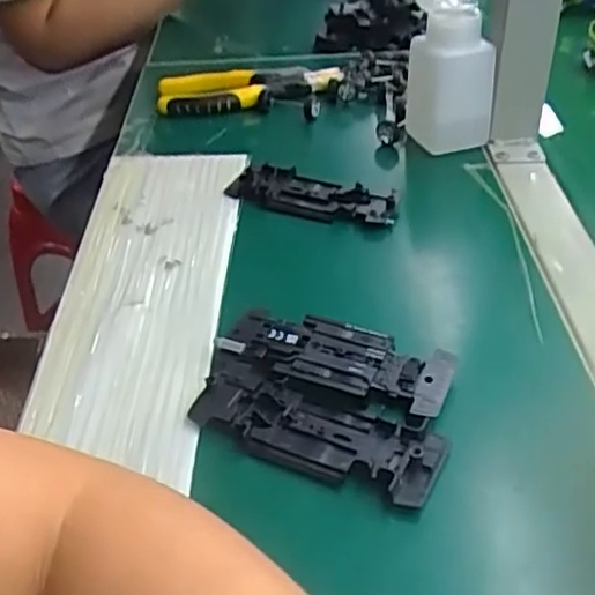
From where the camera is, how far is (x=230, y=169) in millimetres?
585

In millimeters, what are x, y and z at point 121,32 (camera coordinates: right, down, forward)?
(-192, -290, 839)

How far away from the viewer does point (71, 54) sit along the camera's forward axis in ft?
2.903

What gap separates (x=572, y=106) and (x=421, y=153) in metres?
0.259

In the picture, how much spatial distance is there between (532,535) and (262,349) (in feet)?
0.963

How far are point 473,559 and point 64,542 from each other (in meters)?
0.416

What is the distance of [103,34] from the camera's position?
854 millimetres

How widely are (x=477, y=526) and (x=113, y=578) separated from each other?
0.403 metres

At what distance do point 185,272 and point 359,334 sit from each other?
0.455 ft

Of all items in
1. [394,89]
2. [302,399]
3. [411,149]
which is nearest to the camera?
[302,399]

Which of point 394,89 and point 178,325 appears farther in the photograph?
point 394,89

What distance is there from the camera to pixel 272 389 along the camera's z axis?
0.395 meters

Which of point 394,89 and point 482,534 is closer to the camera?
point 482,534

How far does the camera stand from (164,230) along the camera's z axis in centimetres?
52.8

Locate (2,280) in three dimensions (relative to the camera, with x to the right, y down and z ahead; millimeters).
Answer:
(-755, -44, 1965)

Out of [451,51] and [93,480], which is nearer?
[93,480]

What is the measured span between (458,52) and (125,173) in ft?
0.879

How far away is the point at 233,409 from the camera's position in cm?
38.6

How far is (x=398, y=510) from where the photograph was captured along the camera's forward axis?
0.339 m

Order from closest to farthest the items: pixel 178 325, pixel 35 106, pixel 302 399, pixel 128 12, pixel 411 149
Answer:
pixel 302 399, pixel 178 325, pixel 411 149, pixel 128 12, pixel 35 106

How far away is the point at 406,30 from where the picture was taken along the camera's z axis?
0.782m

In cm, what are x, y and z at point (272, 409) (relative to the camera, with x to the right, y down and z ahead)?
(-1.3, 5.7, 38.6)

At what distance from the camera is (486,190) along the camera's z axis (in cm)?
56.1
